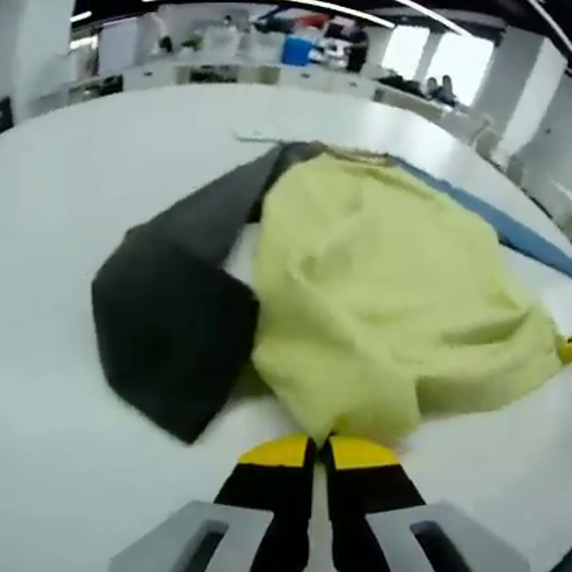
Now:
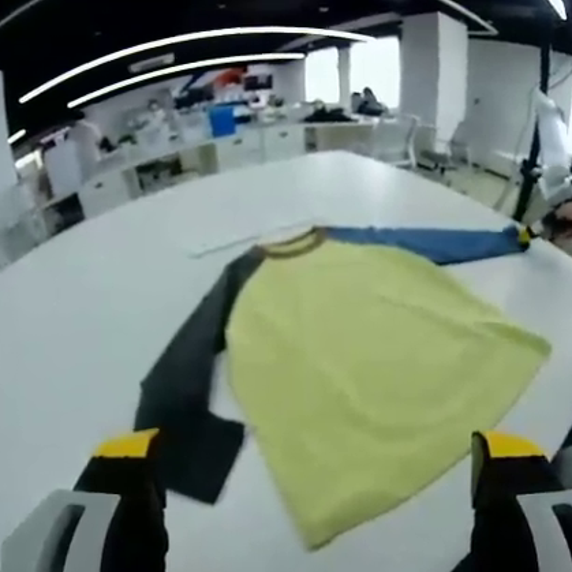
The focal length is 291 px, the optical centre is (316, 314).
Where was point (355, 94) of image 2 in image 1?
[432, 79]
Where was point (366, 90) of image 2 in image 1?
[445, 78]
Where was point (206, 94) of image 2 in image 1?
[285, 28]
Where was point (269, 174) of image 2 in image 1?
[339, 102]
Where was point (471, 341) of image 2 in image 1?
[551, 350]
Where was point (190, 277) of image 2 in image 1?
[225, 154]
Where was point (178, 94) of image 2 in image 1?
[256, 20]
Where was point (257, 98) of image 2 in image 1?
[334, 48]
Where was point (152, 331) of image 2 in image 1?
[151, 195]
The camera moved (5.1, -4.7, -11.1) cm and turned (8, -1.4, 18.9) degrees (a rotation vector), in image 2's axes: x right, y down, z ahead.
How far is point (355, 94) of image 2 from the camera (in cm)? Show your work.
In image 1: (432, 79)
Lens distortion: too large to triangulate
Estimated depth ≈ 407.0 cm
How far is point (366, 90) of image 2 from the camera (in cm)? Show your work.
In image 1: (445, 78)
Lens distortion: too large to triangulate
Estimated depth ≈ 353.2 cm
